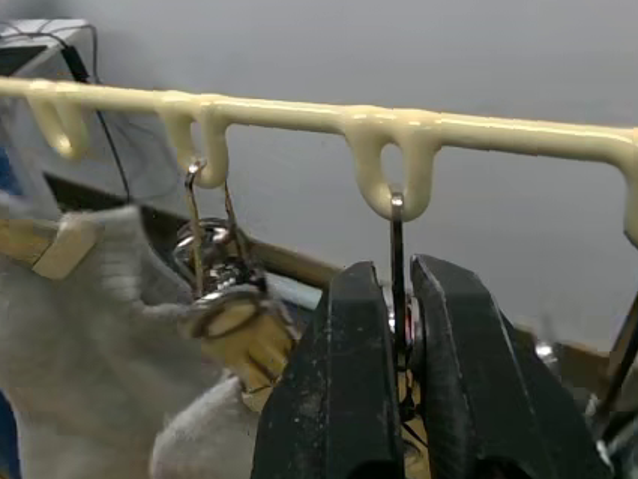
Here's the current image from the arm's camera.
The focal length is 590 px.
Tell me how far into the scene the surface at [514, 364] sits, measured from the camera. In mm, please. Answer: about 71 mm
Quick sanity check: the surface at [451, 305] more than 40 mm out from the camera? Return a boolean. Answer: true
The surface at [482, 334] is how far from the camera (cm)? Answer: about 7.6 cm
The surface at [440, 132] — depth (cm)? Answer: about 9.7 cm
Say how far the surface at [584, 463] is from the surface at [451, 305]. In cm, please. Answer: about 2.6 cm
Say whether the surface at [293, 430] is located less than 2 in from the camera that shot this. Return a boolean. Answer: false
